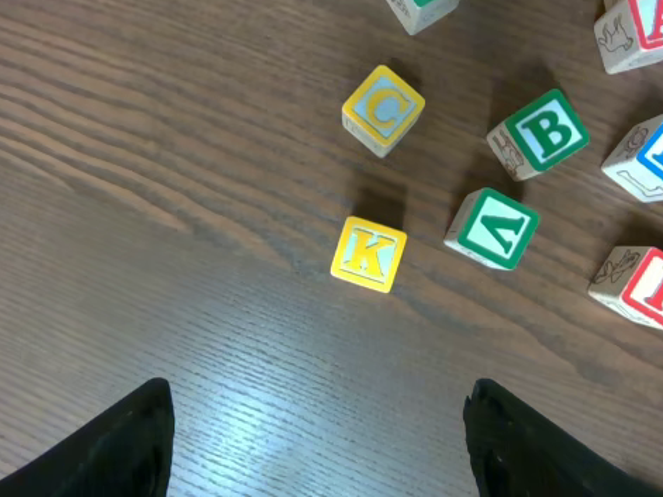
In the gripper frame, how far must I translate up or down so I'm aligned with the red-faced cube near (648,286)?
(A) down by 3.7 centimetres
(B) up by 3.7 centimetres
A
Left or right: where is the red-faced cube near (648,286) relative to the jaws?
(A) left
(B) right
B
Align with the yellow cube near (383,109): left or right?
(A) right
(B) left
A
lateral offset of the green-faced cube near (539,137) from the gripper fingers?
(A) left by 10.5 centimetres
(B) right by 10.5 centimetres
B
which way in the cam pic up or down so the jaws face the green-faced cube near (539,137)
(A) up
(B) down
A
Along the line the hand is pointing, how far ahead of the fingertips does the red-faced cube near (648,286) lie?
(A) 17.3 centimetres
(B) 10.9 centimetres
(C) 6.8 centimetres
B
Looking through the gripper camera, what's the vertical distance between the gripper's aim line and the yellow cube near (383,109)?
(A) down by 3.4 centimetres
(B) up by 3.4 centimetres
B
